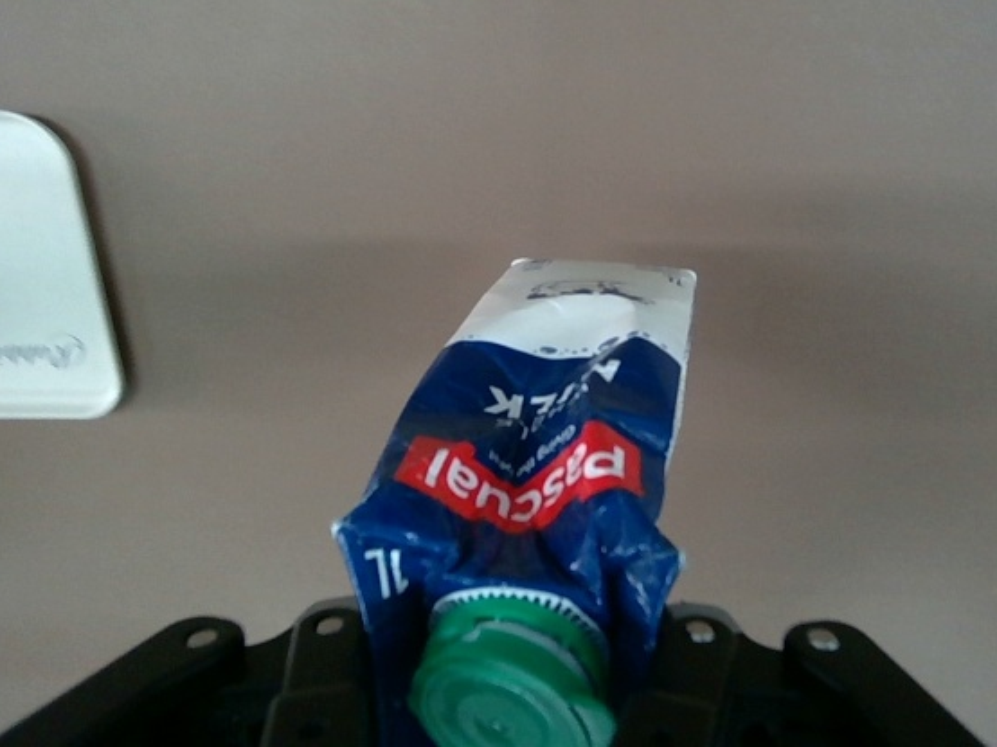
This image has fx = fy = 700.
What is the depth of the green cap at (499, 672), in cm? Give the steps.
Physical size ≈ 2.8 cm
Endpoints: (416, 672), (603, 672)
Size in pixels = 603 − 416 = 187 px
Depth = focal length × physical size / size in pixels = 700 × 2.8 / 187 = 10.5 cm
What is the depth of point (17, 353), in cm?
50.4
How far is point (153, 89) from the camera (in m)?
0.45
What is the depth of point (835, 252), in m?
0.48
